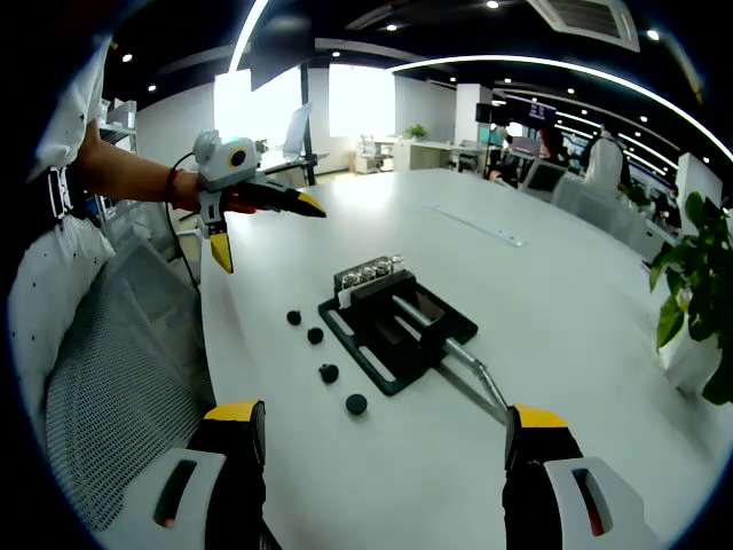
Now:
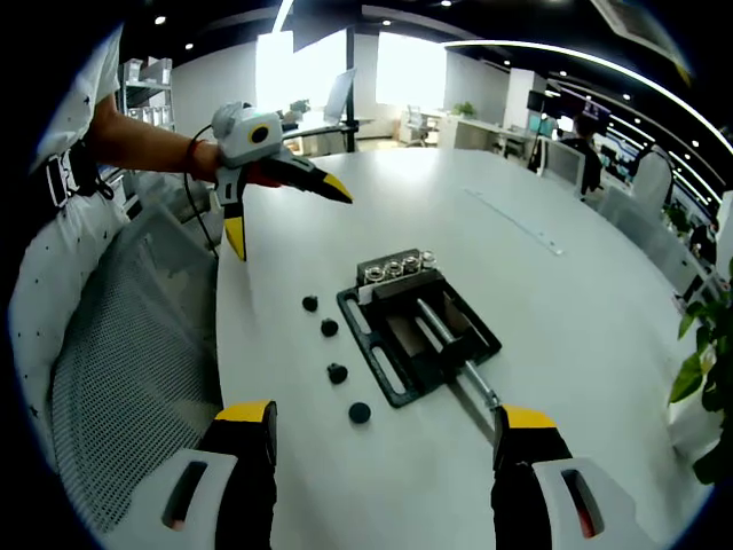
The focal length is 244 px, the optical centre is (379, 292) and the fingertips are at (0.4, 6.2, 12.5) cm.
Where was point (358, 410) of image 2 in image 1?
[355, 401]
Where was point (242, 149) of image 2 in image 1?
[222, 172]
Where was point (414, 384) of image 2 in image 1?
[402, 372]
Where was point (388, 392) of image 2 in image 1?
[380, 382]
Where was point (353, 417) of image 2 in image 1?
[350, 409]
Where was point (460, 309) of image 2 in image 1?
[434, 303]
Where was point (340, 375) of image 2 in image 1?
[332, 374]
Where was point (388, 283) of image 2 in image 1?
[364, 286]
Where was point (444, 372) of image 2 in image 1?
[429, 358]
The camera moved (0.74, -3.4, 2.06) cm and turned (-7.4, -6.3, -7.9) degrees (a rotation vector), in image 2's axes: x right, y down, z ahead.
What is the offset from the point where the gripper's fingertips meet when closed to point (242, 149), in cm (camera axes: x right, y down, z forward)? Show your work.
In image 1: (222, 172)
Lens distortion: too large to triangulate
Depth: about 19.1 cm
Right of the camera: about -14.2 cm
Down from the camera: about -14.9 cm
Offset = (right, down, depth) - fingertips = (-14.2, -14.9, 19.1) - (0.4, 6.2, 12.5) = (-14.6, -21.1, 6.6) cm
If I closed now, would that point be between the fingertips? no
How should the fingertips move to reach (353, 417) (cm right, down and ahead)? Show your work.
In image 1: (350, 409)
Lens distortion: too large to triangulate
Depth: about 18.6 cm
Right of the camera: about -2.2 cm
Down from the camera: about 10.5 cm
Offset = (right, down, depth) - fingertips = (-2.2, 10.5, 18.6) - (0.4, 6.2, 12.5) = (-2.6, 4.3, 6.1) cm
If I closed now, would that point be between the fingertips? no
